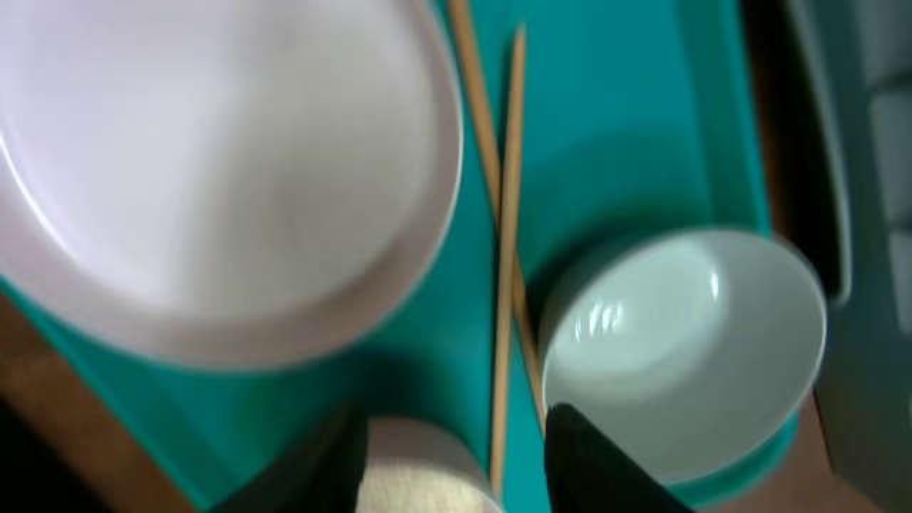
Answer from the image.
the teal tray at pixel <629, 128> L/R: Right.
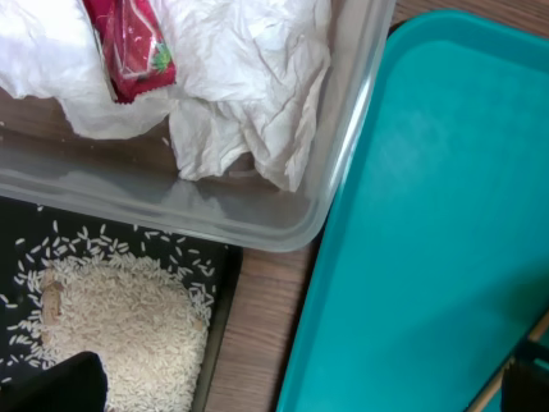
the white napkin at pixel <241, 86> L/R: Left.
